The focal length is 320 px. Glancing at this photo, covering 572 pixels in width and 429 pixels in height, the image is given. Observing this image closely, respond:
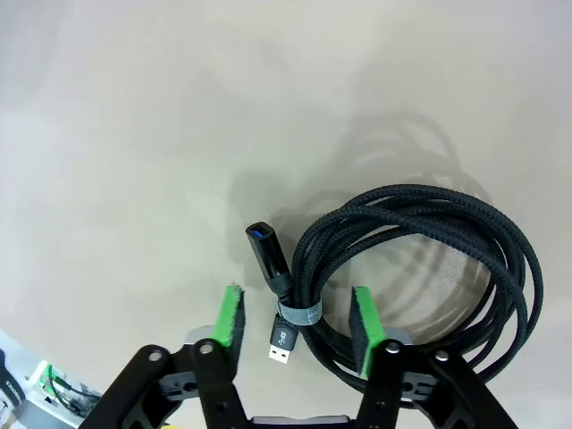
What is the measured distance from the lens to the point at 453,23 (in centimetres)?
10.7

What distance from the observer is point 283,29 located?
0.12m

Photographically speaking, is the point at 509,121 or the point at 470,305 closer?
the point at 509,121

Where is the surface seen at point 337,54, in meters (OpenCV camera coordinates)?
(0.021, -0.069, 0.120)

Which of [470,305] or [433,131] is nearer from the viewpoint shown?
[433,131]

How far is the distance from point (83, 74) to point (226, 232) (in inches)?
4.47

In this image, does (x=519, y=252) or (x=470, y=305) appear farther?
(x=470, y=305)

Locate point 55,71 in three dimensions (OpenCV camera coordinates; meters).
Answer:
(-0.126, -0.083, 0.129)

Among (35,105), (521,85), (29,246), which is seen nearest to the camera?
(521,85)

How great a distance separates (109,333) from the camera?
20.5cm

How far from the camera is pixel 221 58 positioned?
124 millimetres

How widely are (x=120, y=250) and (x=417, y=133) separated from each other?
169mm

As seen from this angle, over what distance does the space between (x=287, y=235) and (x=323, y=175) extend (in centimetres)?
3.5

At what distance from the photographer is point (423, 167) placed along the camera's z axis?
136mm

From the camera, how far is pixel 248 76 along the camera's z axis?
12.7cm

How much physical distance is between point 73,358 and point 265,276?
8.94 inches

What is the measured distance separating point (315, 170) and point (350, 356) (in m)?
0.10

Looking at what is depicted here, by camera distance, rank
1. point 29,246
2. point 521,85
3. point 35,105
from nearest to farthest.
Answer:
point 521,85 → point 35,105 → point 29,246

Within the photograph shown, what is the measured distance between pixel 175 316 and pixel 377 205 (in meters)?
0.14

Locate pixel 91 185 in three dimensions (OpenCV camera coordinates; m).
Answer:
(-0.108, -0.021, 0.155)

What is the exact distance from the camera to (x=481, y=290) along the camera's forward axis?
159mm

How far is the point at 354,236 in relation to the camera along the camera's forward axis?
139 millimetres

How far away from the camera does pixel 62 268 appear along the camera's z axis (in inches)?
7.24
